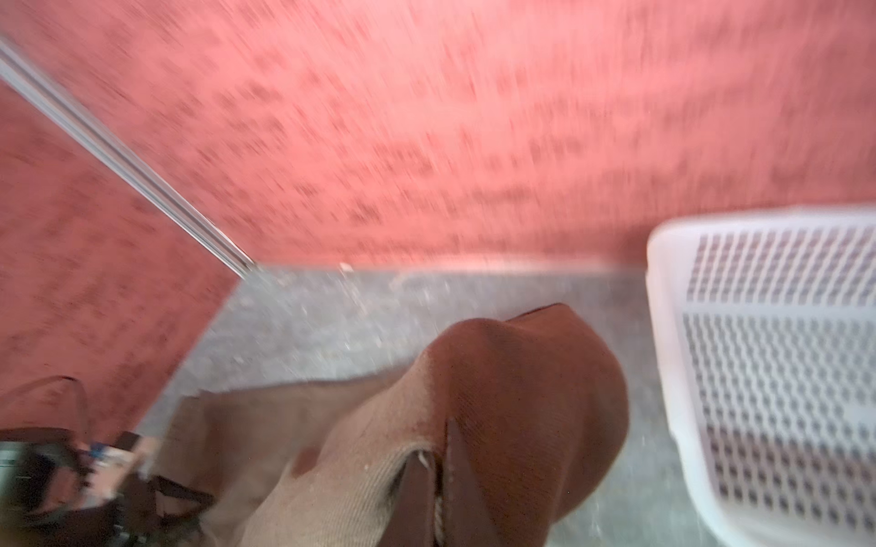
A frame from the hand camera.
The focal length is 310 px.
The side of the gripper that the white perforated basket near x=762, y=283 is on is the right.
Depth-wise, along the approach, the white perforated basket near x=762, y=283 lies in front of the fingers by 21.4 cm.
